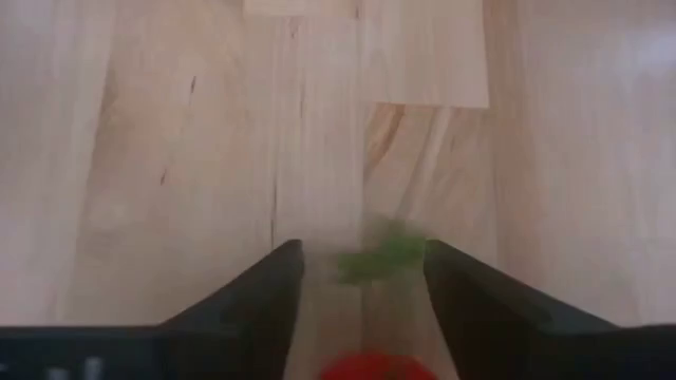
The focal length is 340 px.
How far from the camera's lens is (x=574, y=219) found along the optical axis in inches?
4.60

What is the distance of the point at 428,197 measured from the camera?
116mm

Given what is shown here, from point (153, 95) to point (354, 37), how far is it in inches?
2.93

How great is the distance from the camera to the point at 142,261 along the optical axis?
0.108m

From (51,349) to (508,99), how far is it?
5.41 inches

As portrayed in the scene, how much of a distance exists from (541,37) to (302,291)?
129 millimetres

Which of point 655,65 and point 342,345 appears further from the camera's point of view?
point 655,65

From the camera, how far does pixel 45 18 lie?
0.401ft

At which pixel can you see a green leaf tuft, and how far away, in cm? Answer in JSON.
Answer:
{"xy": [382, 257], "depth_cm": 11.1}

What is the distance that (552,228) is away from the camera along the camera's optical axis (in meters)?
0.116

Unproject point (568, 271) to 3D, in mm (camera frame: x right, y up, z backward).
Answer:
(78, -27, -113)

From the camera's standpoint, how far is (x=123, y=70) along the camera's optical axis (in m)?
0.120

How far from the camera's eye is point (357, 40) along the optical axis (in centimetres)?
12.6

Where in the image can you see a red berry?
(372, 366)

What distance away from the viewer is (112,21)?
123 millimetres

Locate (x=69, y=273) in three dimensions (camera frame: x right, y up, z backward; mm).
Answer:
(-83, -26, -106)
